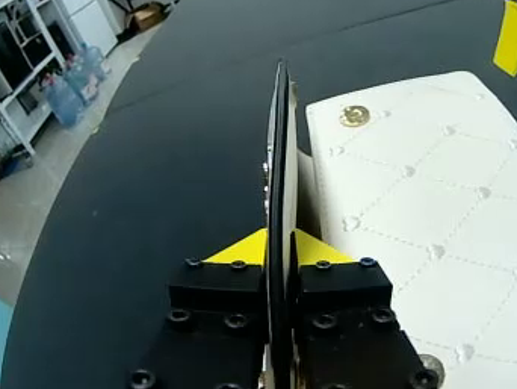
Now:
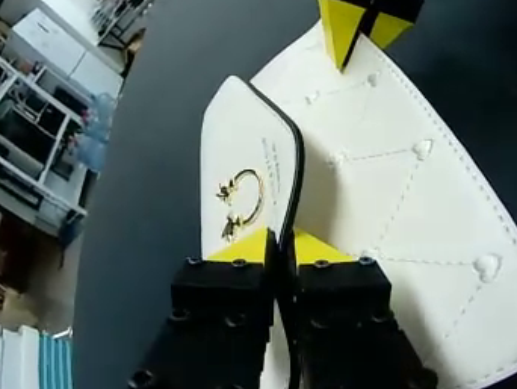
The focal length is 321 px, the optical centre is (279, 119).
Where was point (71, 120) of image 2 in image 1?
[55, 59]
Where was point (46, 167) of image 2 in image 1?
[13, 92]
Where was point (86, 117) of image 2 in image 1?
[70, 62]
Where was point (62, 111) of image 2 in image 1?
[50, 46]
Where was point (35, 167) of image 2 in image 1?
[3, 88]
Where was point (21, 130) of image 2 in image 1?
[5, 47]
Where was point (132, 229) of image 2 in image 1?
[135, 207]
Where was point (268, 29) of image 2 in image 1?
[343, 63]
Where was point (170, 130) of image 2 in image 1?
[206, 119]
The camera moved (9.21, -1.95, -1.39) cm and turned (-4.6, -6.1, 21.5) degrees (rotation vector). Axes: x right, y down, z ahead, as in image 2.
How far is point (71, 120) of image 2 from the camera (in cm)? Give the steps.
Match in image 1: (55, 59)
Lens distortion: too large to triangulate
Estimated depth: about 344.1 cm
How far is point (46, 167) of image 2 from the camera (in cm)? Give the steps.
Match in image 1: (13, 92)
Lens distortion: too large to triangulate
Estimated depth: about 275.8 cm
